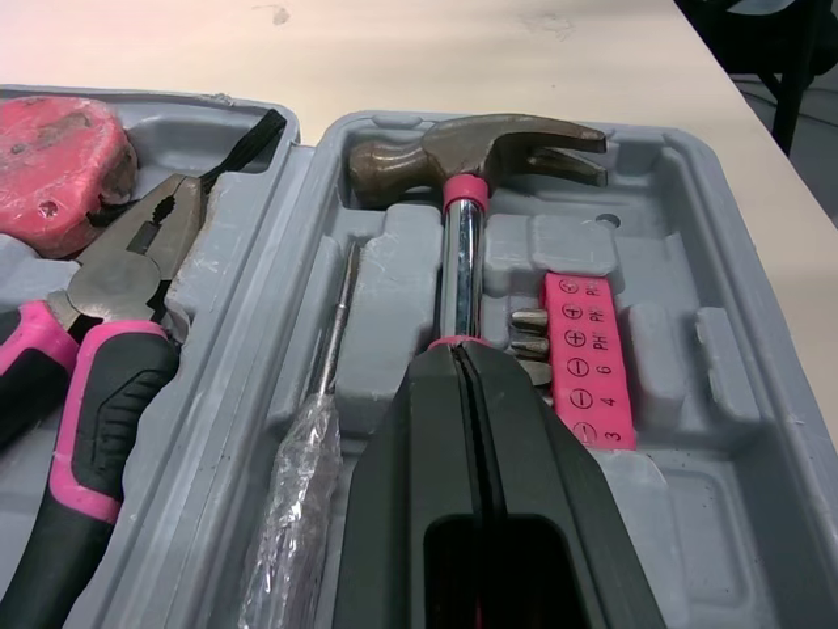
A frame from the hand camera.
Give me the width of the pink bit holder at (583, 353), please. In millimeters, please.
It measures about 16 millimeters.
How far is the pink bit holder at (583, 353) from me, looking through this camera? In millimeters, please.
Maybe 113 millimeters.
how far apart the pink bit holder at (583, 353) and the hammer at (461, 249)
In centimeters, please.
About 4.1 centimeters.
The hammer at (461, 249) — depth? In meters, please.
Looks like 0.132 meters.
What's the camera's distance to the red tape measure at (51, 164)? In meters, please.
Roughly 0.150 meters.
